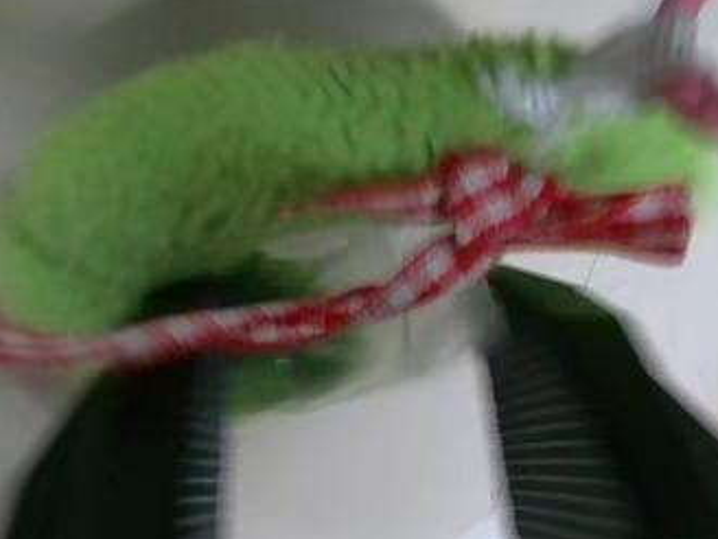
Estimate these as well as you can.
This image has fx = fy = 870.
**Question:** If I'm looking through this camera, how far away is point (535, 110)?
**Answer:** Approx. 7.7cm.

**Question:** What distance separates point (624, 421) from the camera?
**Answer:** Approx. 7.3cm.

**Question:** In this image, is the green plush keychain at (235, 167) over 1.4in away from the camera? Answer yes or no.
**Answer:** Yes.

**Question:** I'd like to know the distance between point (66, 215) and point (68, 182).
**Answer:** Approx. 0.3cm.

